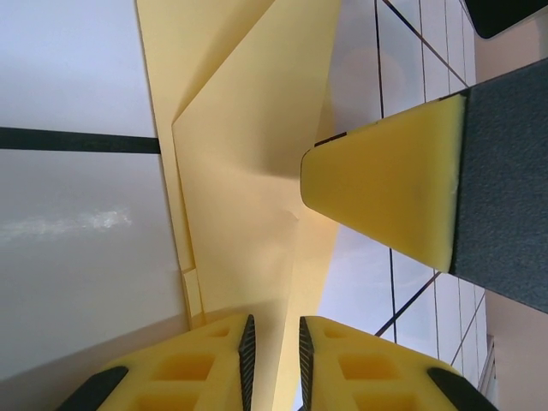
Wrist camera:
### how far should the hand go to the side and up or down to be in front of the creased pale-yellow paper sheet at (246, 128)
Give it in centimeters. A rough figure will do. Use a full sentence.
The end effector points straight at the creased pale-yellow paper sheet at (246, 128) after shifting 1 cm to the left and 5 cm up.

### how far do I still have to push forward to be even with the creased pale-yellow paper sheet at (246, 128)
Give it in centimeters. A rough figure will do. Use a full sentence.
Only counting the approach direction, the creased pale-yellow paper sheet at (246, 128) is forward of the fingertip plane by 4 cm.

